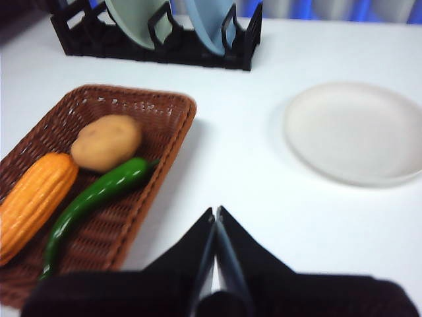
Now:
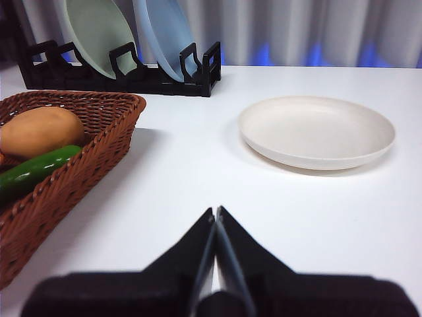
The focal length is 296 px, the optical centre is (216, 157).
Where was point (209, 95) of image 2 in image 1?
[249, 68]
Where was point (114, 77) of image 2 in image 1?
[152, 48]
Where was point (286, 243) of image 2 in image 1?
[327, 260]
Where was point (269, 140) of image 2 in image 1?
[312, 137]
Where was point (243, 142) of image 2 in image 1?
[286, 140]
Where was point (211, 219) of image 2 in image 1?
on the gripper
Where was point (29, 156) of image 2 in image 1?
[101, 170]
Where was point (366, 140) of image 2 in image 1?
[410, 143]
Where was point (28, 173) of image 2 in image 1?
[103, 190]
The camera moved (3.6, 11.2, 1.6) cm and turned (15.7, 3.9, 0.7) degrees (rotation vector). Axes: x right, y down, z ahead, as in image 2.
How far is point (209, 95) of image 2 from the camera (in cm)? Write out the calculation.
Same point in image 1: (249, 68)
Lens distortion: small
Corrected for the turn = (249, 68) rotated by (-15.7, -3.9, -0.7) degrees = (227, 152)
Shift in y = 152 - 95 = 57 px
Pixels from centre = 152 - 157 = -5 px
Depth = (focal length × move down - pixels from centre × move ahead) / shift = (296 × 11.2 - (-5) × 1.6) / 57 = (3315.2 - (-8)) / 57 = 3323.2 / 57 = 58.3 cm
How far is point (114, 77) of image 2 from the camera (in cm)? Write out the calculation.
Same point in image 1: (152, 48)
Lens distortion: small
Corrected for the turn = (152, 48) rotated by (-15.7, -3.9, -0.7) degrees = (134, 133)
Shift in y = 133 - 77 = 56 px
Pixels from centre = 133 - 157 = -24 px
Depth = (focal length × move down - pixels from centre × move ahead) / shift = (296 × 11.2 - (-24) × 1.6) / 56 = (3315.2 - (-38.4)) / 56 = 3353.6 / 56 = 59.9 cm
